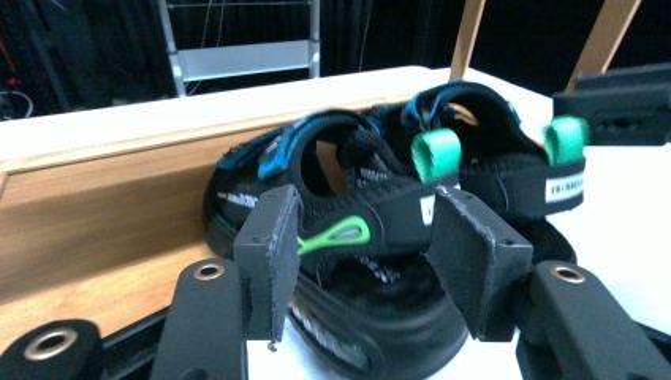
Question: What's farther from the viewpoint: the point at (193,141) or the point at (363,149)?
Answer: The point at (193,141).

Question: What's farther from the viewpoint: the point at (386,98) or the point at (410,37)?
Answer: The point at (410,37).

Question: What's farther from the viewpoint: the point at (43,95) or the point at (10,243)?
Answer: The point at (43,95).

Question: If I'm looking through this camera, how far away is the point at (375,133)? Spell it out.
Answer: Seventeen centimetres.

